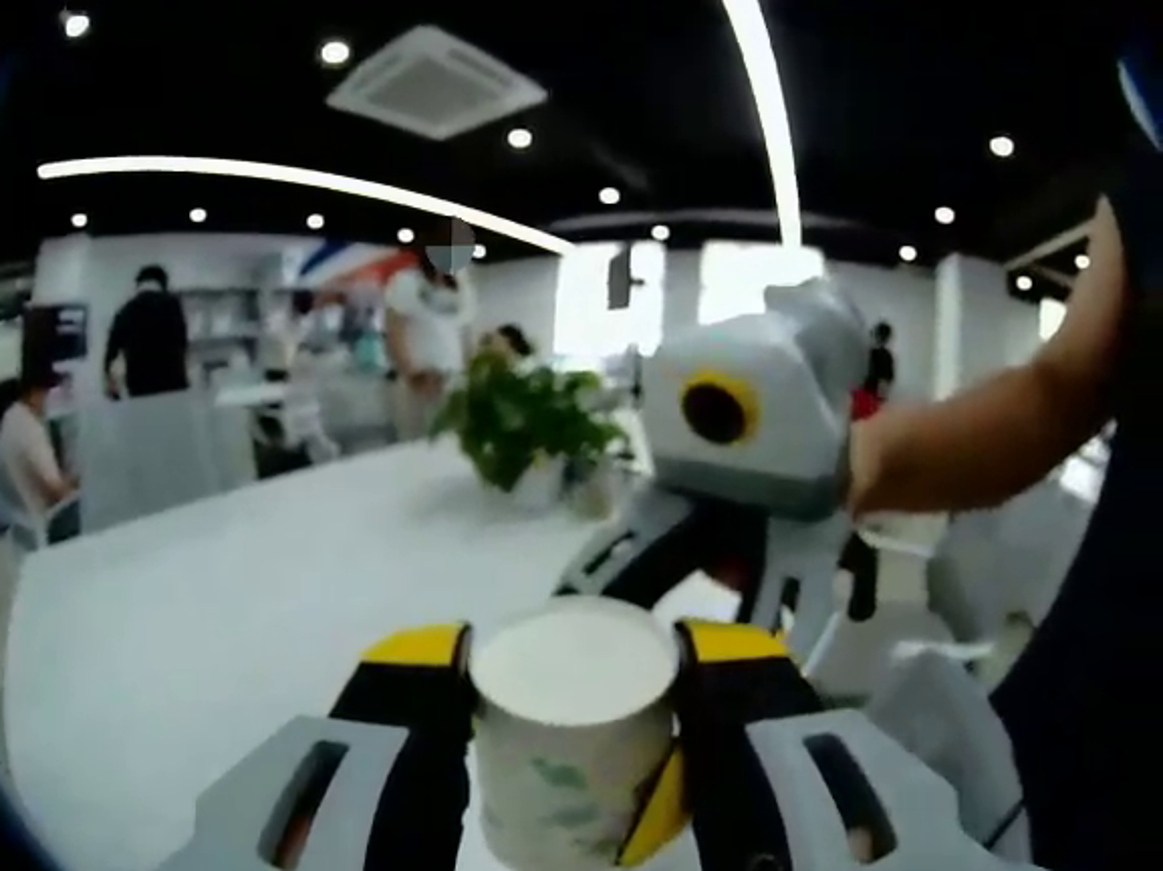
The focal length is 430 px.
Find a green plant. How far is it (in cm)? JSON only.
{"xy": [510, 418], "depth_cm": 74.6}
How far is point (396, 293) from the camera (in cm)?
155.0
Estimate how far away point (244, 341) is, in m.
3.774
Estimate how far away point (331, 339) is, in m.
4.470
